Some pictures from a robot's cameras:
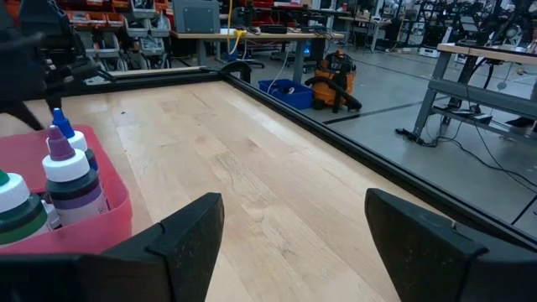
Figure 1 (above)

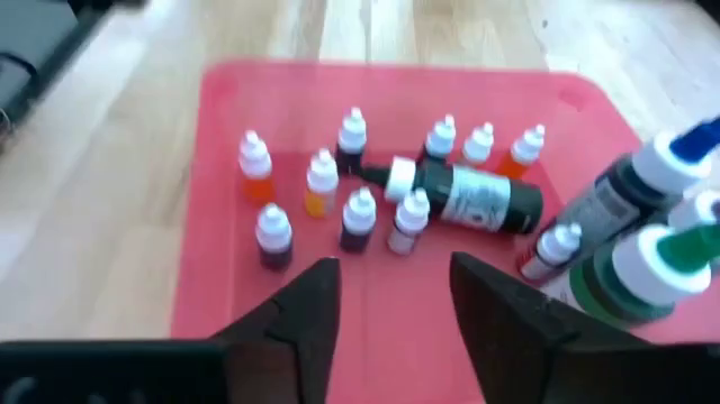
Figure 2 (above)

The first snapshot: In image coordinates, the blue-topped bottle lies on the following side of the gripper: left.
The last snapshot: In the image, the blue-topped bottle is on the right.
